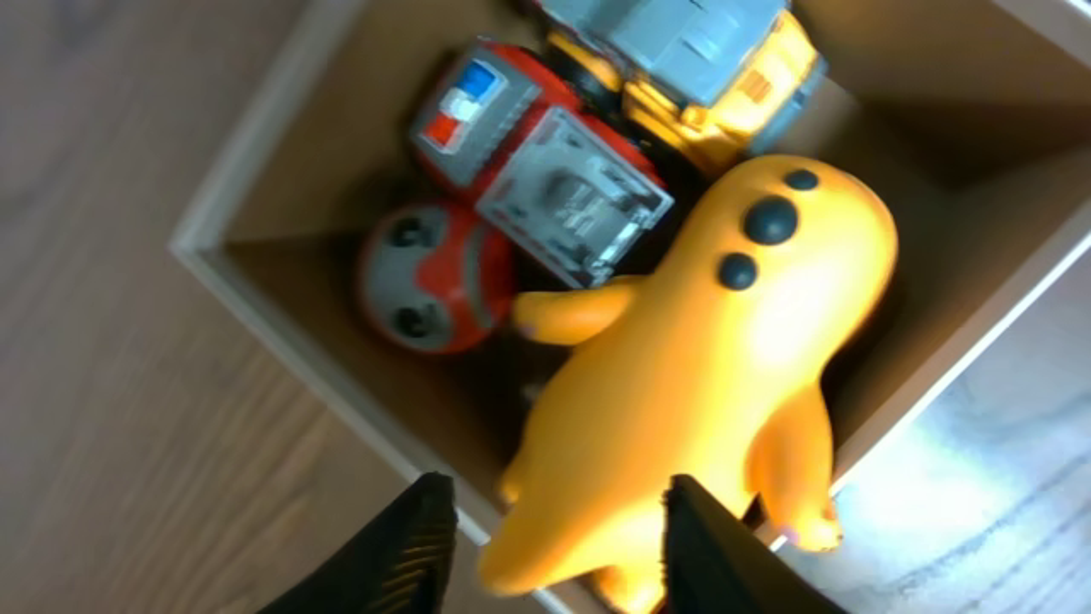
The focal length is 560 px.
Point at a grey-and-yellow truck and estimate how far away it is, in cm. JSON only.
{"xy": [684, 50], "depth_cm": 15.8}
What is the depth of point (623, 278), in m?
0.169
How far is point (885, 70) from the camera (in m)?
0.184
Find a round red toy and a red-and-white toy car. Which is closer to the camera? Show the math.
Round red toy: pixel (418, 280), depth ≈ 19.1 cm
Red-and-white toy car: pixel (537, 162), depth ≈ 17.1 cm
Depths: 17.1 < 19.1
Closer to the camera: red-and-white toy car
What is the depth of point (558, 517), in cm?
14.5
